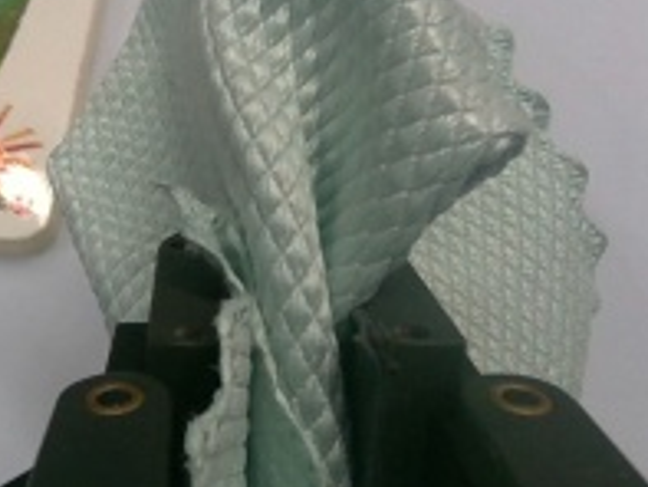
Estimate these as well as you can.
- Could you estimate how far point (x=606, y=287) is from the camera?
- 218 millimetres.
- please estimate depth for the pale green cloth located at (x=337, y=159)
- 89 millimetres.
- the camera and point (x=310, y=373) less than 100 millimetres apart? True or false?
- True.
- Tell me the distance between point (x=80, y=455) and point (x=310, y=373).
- 30 millimetres.
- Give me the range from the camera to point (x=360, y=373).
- 80 millimetres.
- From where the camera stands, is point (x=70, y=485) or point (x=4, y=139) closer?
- Point (x=70, y=485).
